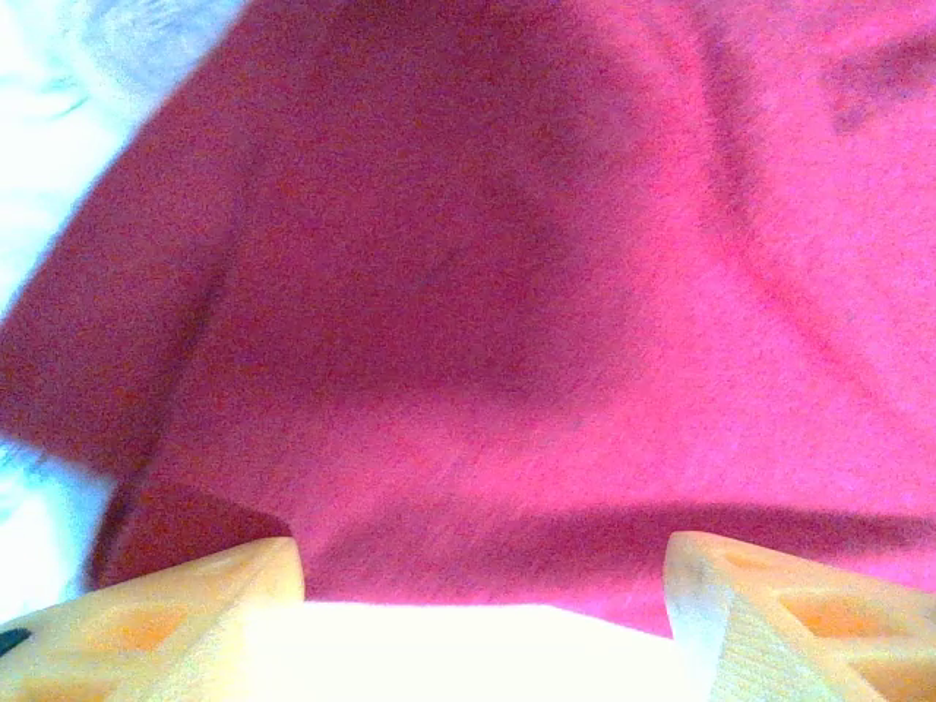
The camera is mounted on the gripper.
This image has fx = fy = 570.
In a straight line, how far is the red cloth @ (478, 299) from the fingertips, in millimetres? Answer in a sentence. The straight-line distance between the gripper tips and the red cloth @ (478, 299) is 47 mm.
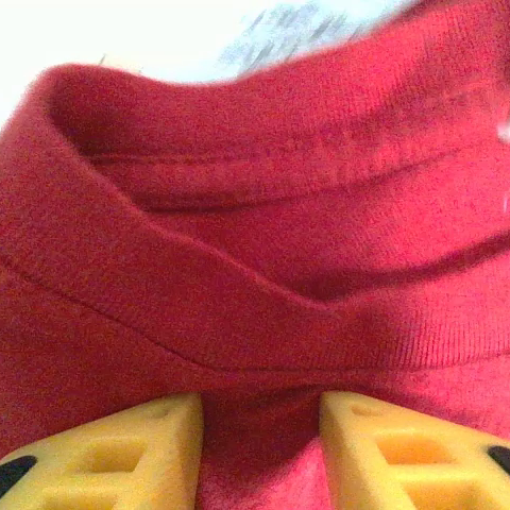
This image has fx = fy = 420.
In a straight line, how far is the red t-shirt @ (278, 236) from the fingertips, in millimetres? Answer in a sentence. The straight-line distance between the gripper tips and the red t-shirt @ (278, 236) is 39 mm.
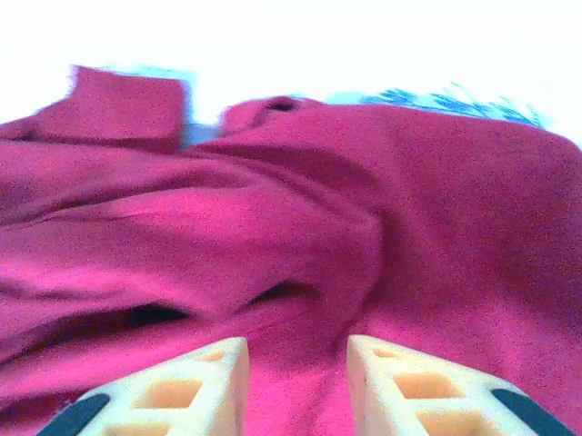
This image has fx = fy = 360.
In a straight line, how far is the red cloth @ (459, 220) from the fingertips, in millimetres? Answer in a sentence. The straight-line distance between the gripper tips and the red cloth @ (459, 220) is 108 mm.
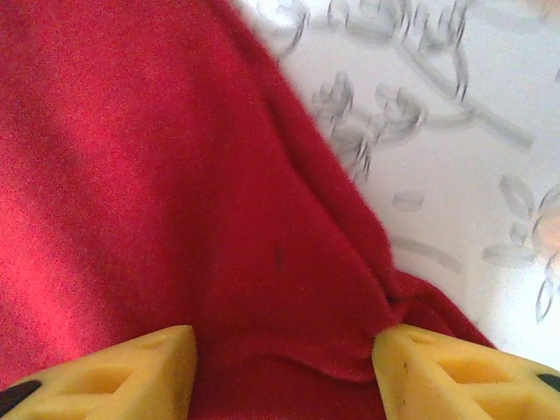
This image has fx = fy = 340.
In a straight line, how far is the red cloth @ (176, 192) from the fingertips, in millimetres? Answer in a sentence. The straight-line distance between the gripper tips and the red cloth @ (176, 192) is 50 mm.
